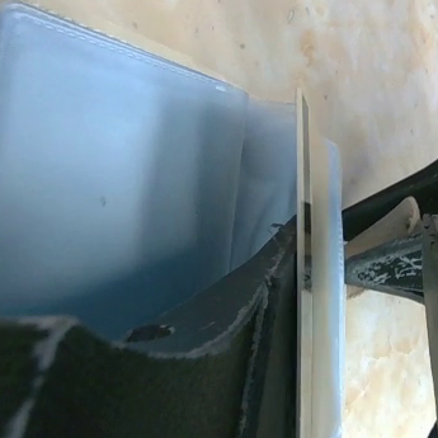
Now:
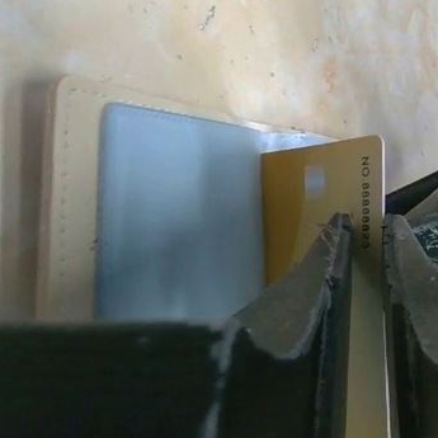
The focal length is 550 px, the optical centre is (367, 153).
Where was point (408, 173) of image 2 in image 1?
[396, 154]
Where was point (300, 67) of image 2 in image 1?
[274, 39]
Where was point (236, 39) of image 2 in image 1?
[201, 8]
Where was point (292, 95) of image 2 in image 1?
[266, 68]
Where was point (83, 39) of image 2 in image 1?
hidden
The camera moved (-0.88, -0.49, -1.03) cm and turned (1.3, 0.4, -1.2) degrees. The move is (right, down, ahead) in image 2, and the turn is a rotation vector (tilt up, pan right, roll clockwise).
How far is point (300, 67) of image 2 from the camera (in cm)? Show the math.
Match in image 1: (274, 39)
Lens distortion: small
With the camera's turn undone = (274, 39) rotated by (-1.3, -0.4, 1.2) degrees = (273, 50)
Shift in x = 273 − 300 = -27 px
Pixels from centre = 273 − 367 = -94 px
Depth = (focal length × move right − pixels from centre × move ahead) ÷ shift = (550 × (-0.88) − (-94) × (-1.03)) ÷ (-27) = (-484 − 96.82) ÷ (-27) = -580.82 ÷ (-27) = 21.5 cm
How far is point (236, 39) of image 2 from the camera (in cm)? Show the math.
Match in image 1: (201, 8)
Lens distortion: small
With the camera's turn undone = (201, 8) rotated by (-1.3, -0.4, 1.2) degrees = (201, 18)
Shift in x = 201 − 236 = -35 px
Pixels from centre = 201 − 367 = -166 px
Depth = (focal length × move right − pixels from centre × move ahead) ÷ shift = (550 × (-0.88) − (-166) × (-1.03)) ÷ (-35) = (-484 − 170.98) ÷ (-35) = -654.98 ÷ (-35) = 18.7 cm
